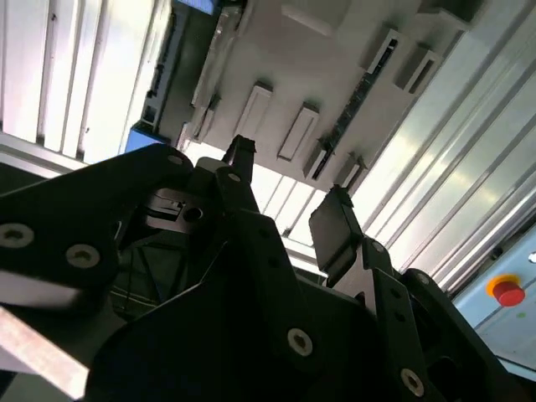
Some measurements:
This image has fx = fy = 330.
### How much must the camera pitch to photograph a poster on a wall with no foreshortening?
roughly 59°

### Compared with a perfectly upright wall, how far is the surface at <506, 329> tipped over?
roughly 88°

